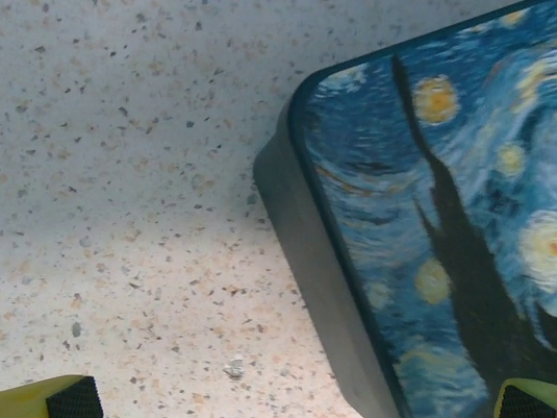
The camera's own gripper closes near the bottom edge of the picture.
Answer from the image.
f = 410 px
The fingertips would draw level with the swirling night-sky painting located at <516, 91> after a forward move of 5 cm.
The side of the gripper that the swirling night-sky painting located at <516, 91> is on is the right.
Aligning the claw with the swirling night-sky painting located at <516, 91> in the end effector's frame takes 6 cm right and 6 cm up.
